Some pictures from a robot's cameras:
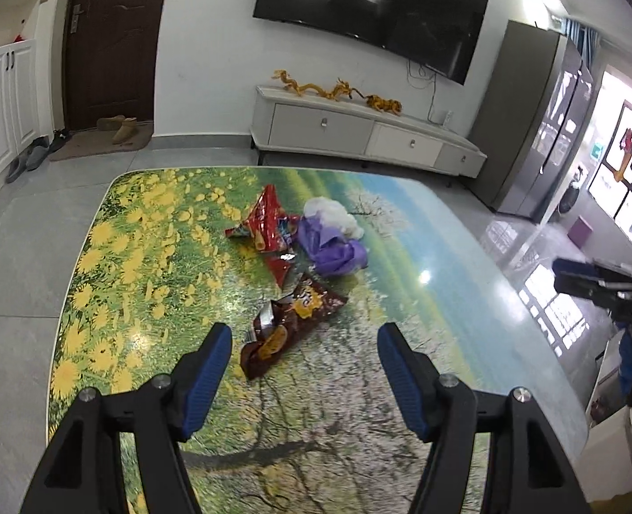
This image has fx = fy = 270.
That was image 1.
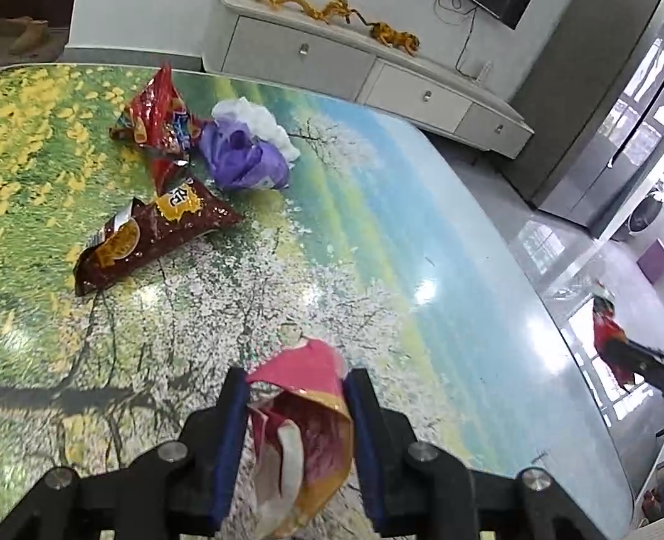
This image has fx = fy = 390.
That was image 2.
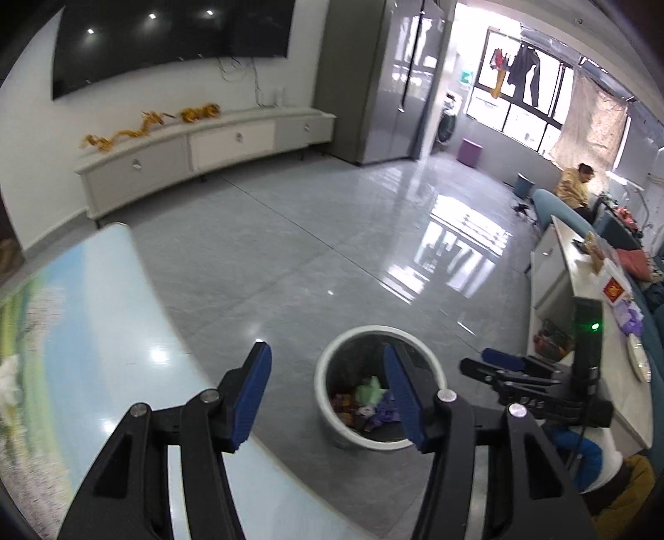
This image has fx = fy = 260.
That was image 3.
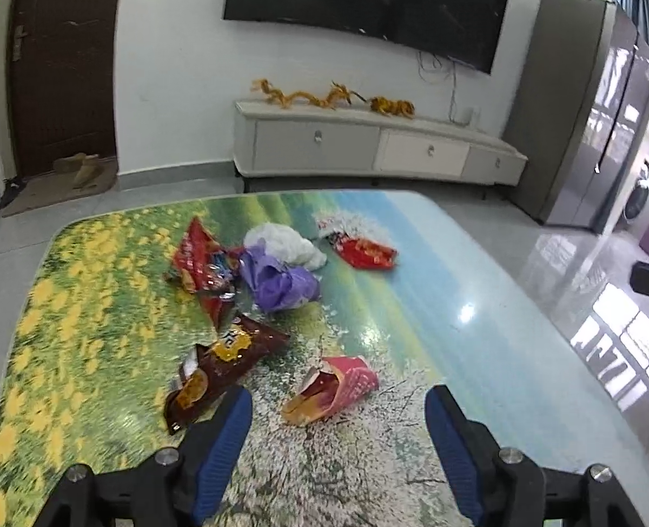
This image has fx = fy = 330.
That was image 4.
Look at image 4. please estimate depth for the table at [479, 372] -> Approx. 261 millimetres
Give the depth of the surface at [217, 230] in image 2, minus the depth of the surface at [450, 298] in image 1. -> -57 millimetres
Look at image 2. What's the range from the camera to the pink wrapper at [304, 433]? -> Approx. 101 millimetres
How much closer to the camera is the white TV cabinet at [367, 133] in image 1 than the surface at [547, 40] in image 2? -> 370 millimetres
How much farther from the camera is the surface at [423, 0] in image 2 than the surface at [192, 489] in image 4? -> 1426 millimetres
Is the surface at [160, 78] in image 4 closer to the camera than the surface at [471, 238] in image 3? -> Yes
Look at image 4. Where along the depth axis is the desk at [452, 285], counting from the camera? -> Approx. 358 millimetres
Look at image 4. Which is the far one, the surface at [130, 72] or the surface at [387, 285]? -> The surface at [130, 72]
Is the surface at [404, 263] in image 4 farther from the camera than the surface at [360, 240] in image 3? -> No
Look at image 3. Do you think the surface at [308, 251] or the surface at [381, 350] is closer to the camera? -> The surface at [381, 350]
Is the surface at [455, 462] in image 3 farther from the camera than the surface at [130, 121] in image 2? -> No
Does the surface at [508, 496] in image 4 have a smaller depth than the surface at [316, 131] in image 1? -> Yes
